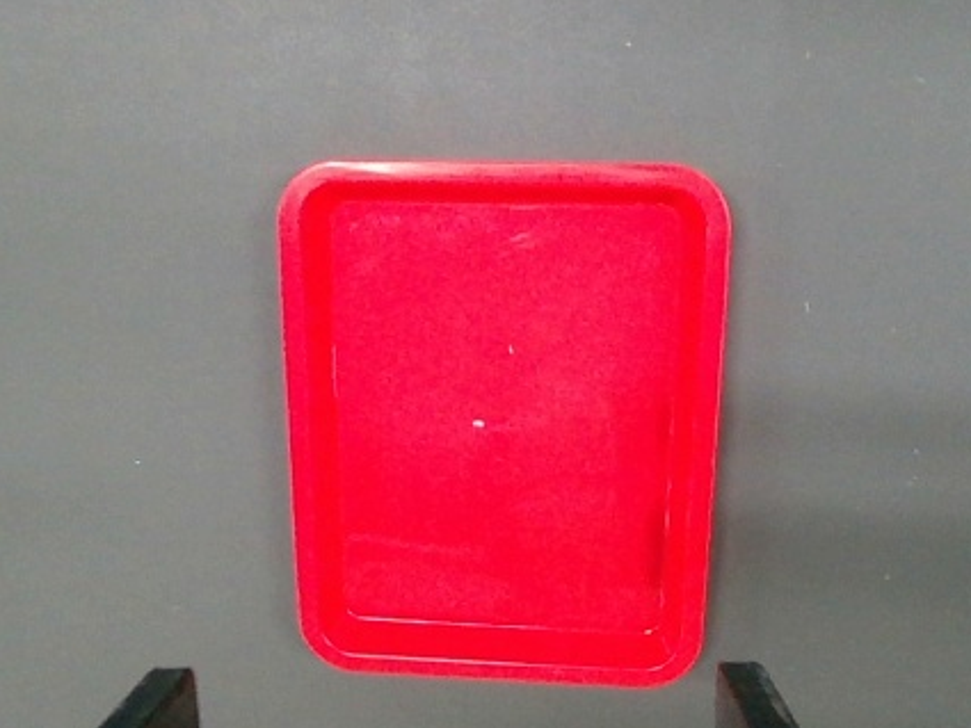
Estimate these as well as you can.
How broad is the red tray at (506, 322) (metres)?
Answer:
0.269 metres.
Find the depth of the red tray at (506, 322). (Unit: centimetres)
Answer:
55.7 centimetres.
